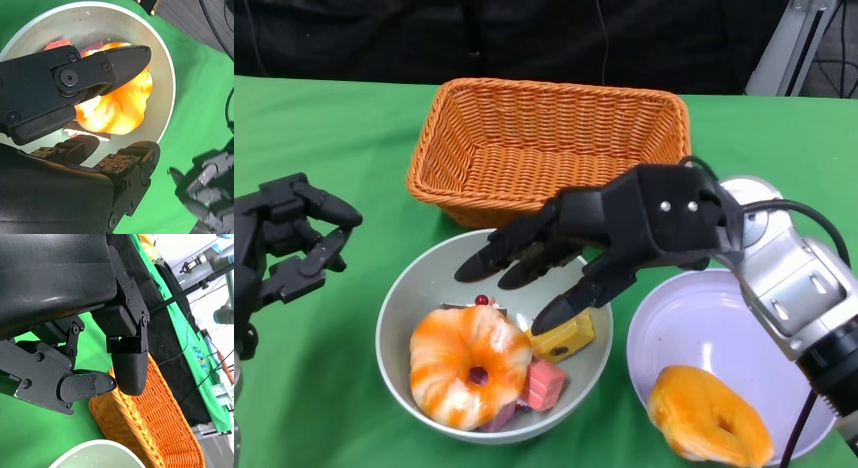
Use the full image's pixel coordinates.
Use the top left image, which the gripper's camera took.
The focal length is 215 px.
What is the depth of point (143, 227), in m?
0.505
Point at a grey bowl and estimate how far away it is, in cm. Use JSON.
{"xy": [162, 60], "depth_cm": 22.9}
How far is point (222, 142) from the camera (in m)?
0.524
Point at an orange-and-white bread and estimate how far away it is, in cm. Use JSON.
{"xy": [116, 107], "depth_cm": 24.1}
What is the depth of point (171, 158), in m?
0.453
